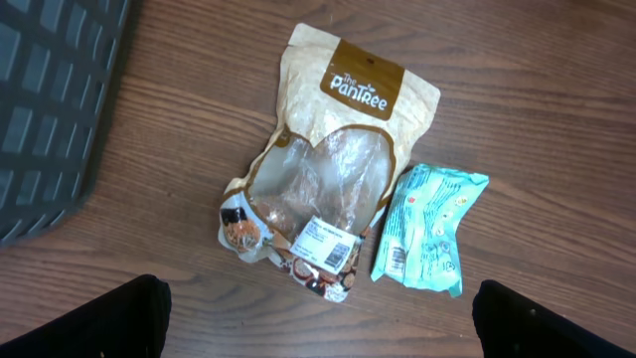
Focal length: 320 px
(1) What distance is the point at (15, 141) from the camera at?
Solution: about 0.177 m
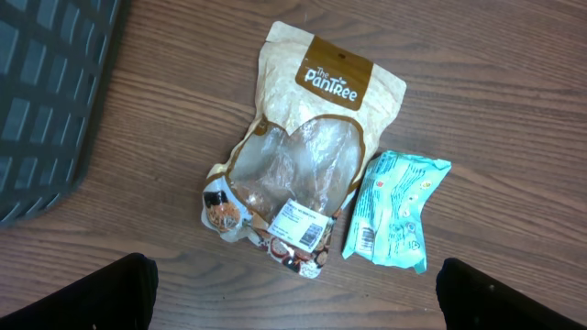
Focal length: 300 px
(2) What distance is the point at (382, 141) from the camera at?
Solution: about 0.319 m
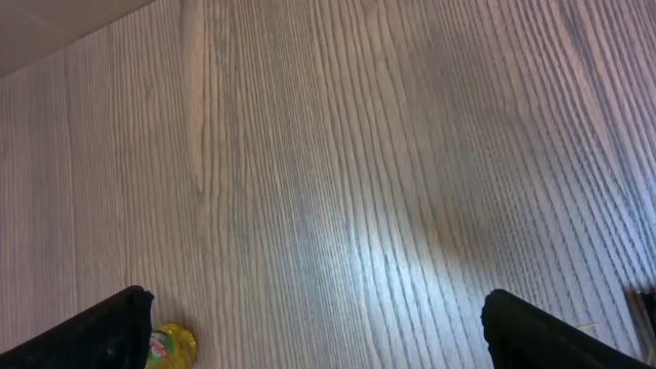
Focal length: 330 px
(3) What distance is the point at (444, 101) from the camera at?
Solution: about 0.288 m
